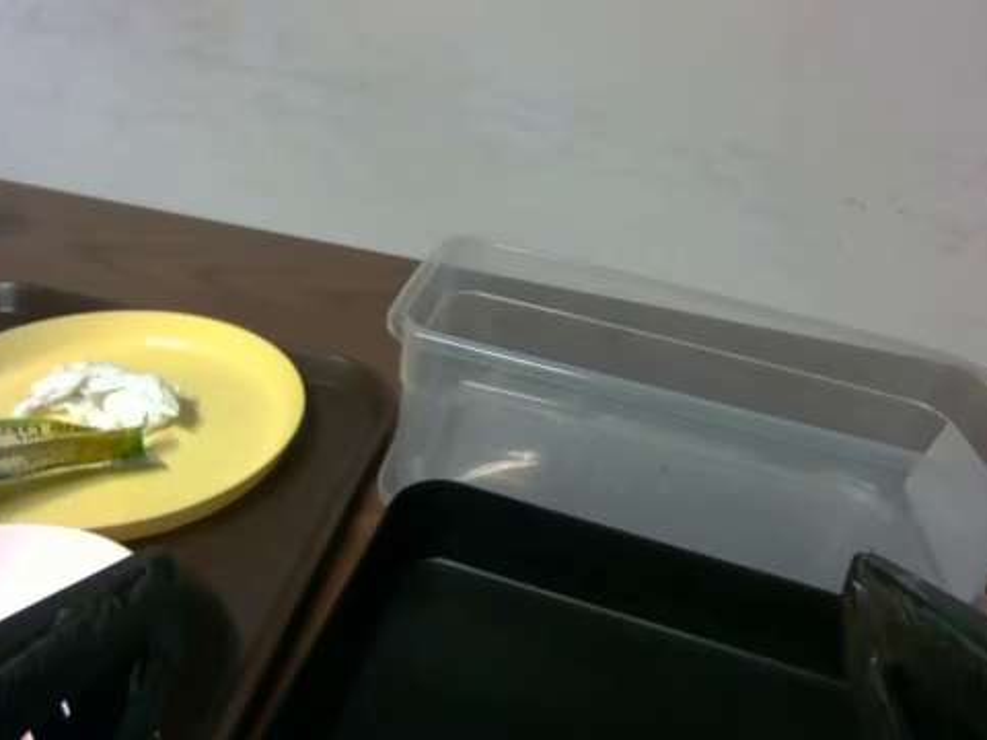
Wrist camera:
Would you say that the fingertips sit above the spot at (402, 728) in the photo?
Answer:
yes
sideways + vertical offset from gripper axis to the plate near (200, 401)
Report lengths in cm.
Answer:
17.2 cm left; 10.3 cm down
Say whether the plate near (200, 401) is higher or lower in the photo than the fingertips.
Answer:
higher
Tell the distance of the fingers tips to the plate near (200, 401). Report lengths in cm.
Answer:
32.9 cm
